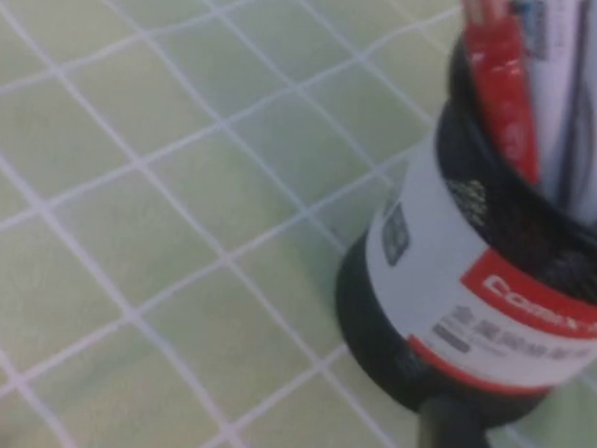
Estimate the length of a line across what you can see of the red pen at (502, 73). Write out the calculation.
Real span ≈ 1.2 cm
Edge pixels: (473, 78), (525, 70)
Apparent span = sqrt((525 - 473)^2 + (78 - 70)^2) = 53 px
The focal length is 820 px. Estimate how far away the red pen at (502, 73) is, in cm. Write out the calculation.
Distance = focal length * real span / apparent span = 820 * 1.2 / 53 = 18.6 cm
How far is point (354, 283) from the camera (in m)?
0.270
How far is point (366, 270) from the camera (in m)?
0.265
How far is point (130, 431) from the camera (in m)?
0.237
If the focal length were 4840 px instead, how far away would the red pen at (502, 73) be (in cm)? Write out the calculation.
Distance = focal length * real span / apparent span = 4840 * 1.2 / 53 = 109.6 cm
